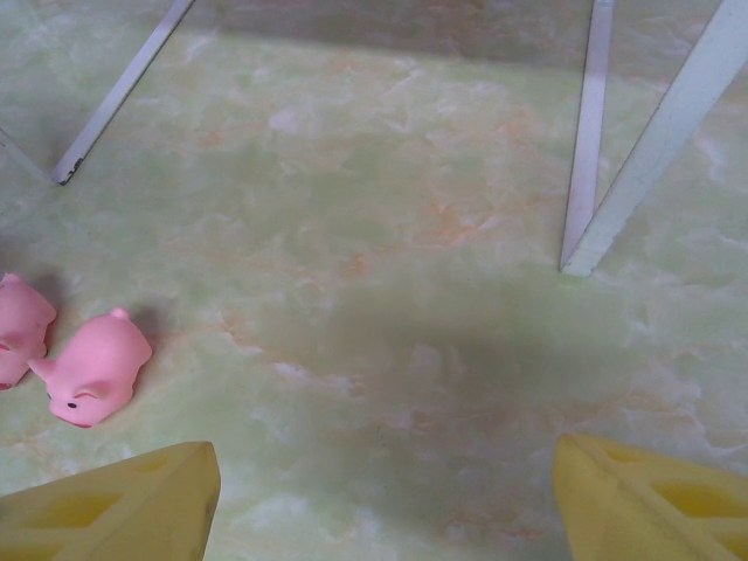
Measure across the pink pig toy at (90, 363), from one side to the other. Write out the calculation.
Physical size ≈ 3.4 cm
Opposite edges: (73, 338), (120, 407)
Size in the image = sqrt((120 - 73)^2 + (407 - 338)^2) = 83 px
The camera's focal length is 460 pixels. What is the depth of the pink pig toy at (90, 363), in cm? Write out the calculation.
Depth = focal length * physical size / size in the image = 460 * 3.4 / 83 = 18.8 cm
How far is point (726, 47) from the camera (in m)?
0.101
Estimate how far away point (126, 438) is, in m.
0.191
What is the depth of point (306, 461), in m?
0.182
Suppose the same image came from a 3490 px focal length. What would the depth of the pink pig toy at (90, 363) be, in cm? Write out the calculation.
Depth = focal length * physical size / size in the image = 3490 * 3.4 / 83 = 143.0 cm
